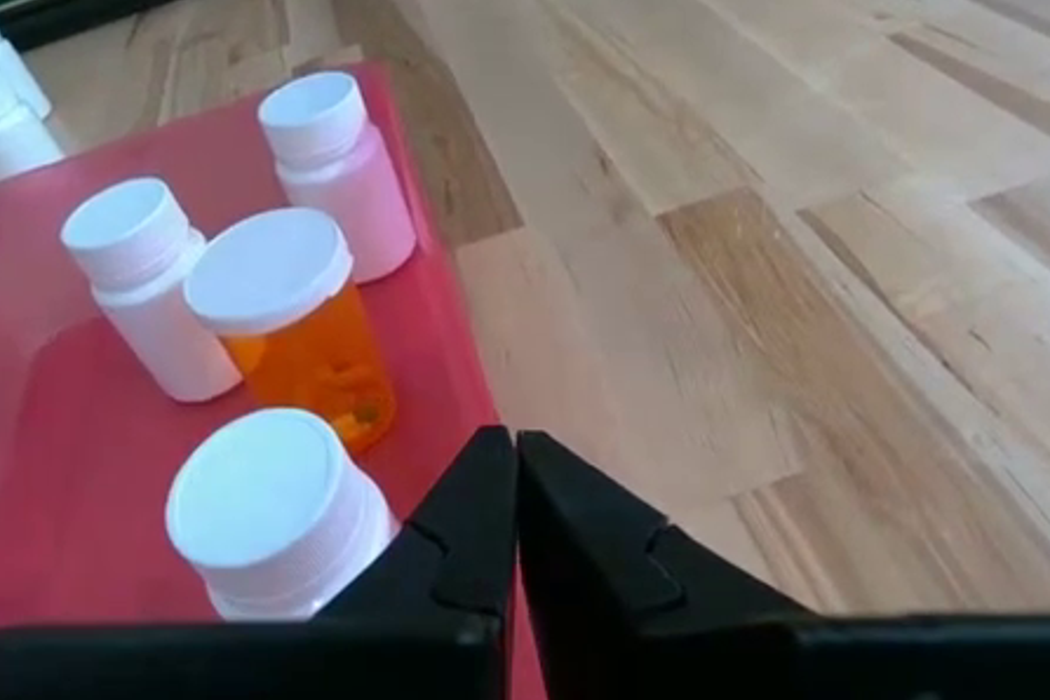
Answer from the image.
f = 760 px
Input: Grasp planning: width of the pinkish bottle at x=334, y=170? A rough figure will do.
Output: approx. 4cm
Input: How far should the jaws open to grab the pill bottle at x=273, y=292? A rough figure will do.
Output: approx. 4cm
Input: Where along the depth axis is the pill bottle at x=273, y=292, counting from the camera? A rough figure will do.
Output: approx. 20cm
Input: Measure longest side of the pinkish bottle at x=334, y=170. A rough figure will do.
Output: approx. 8cm
Input: How far does the camera sit from the pinkish bottle at x=334, y=170? A rough figure will do.
Output: approx. 26cm
Input: Can u tell how long the pill bottle at x=273, y=292 is
A rough figure will do.
Output: approx. 8cm
